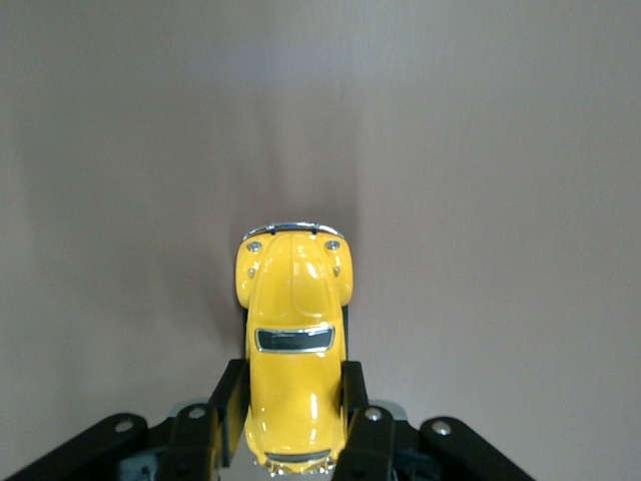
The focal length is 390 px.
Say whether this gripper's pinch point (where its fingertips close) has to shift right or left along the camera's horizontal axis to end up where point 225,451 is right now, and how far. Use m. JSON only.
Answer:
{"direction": "left", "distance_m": 0.020}

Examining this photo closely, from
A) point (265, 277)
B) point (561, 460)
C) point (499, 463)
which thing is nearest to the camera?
point (499, 463)

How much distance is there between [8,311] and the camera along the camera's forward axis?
157 millimetres

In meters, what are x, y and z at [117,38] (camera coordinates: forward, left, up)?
(0.146, 0.078, 0.078)

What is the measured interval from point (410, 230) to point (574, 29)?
109 mm

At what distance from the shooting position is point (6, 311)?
0.515 ft

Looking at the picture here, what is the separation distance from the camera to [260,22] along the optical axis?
0.15 meters

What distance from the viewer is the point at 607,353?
0.611 feet

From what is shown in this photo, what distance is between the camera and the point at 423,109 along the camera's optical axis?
6.33 inches

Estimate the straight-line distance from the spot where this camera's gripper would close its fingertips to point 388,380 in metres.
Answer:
0.04

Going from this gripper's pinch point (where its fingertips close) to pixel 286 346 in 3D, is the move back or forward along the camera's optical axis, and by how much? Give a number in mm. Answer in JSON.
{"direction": "back", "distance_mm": 25}

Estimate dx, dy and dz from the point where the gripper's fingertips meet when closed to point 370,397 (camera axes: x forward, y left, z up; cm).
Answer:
(1.5, -3.3, -1.2)

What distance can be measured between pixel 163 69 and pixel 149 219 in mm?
59

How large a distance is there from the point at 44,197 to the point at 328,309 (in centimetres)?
12.0

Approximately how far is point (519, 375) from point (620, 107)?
0.13 m

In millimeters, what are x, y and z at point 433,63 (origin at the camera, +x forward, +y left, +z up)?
(158, -45, 73)

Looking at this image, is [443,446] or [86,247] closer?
[443,446]

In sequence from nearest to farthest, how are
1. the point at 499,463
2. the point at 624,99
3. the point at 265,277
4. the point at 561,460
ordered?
1. the point at 499,463
2. the point at 265,277
3. the point at 624,99
4. the point at 561,460

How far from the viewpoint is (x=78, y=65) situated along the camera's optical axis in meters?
0.15

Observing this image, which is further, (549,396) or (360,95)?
(549,396)

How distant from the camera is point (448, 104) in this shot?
0.530 feet

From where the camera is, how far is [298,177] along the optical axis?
160mm

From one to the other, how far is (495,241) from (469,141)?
0.149 ft

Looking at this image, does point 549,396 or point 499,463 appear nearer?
point 499,463

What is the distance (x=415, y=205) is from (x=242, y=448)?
0.438ft

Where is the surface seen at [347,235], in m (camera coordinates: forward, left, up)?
(0.166, -0.010, 0.003)

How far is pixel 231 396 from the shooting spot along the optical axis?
13.2 centimetres
